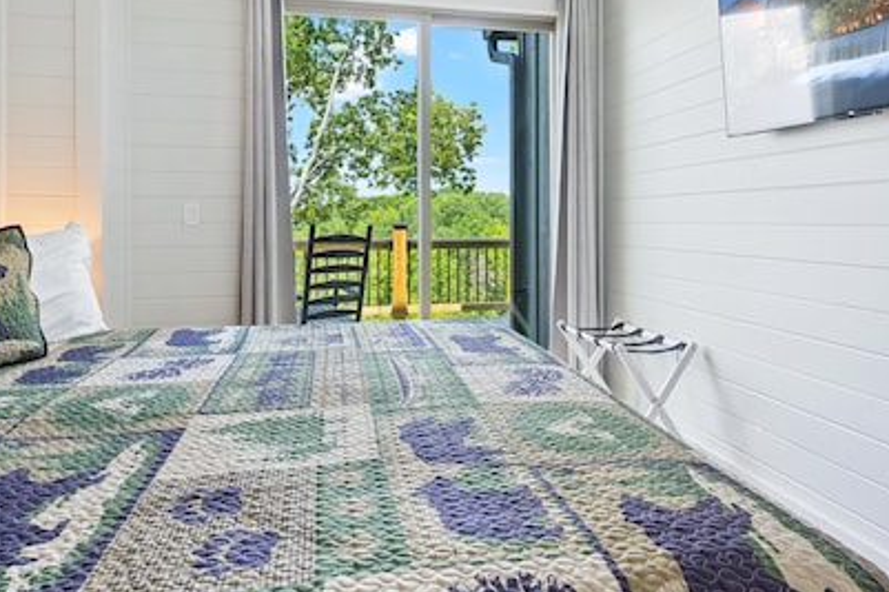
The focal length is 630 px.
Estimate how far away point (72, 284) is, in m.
2.074
